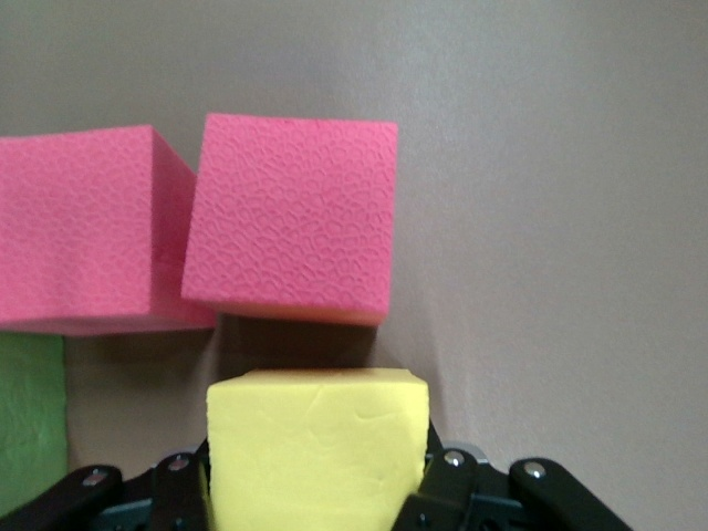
Point to a yellow cube, then give the depth in m. Answer "null" if you can't see it. Answer: 316,441, 0.110 m
